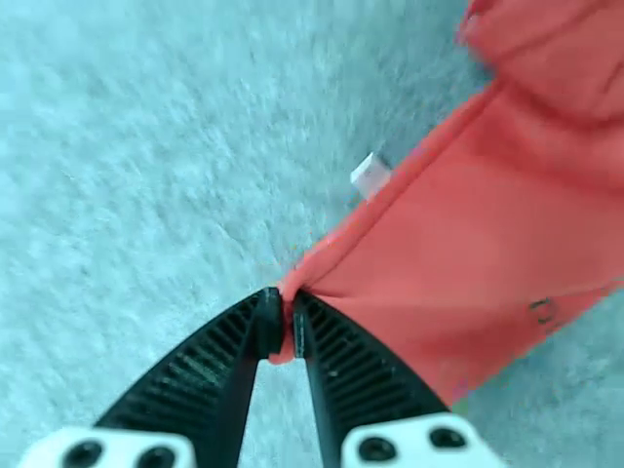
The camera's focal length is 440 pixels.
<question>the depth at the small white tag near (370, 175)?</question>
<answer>About 8.1 inches</answer>
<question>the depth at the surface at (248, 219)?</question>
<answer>About 8.5 inches</answer>
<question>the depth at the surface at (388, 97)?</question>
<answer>About 7.8 inches</answer>
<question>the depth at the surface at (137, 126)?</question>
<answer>About 8.0 inches</answer>
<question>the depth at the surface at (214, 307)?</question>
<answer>About 9.0 inches</answer>
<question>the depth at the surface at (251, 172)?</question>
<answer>About 8.2 inches</answer>
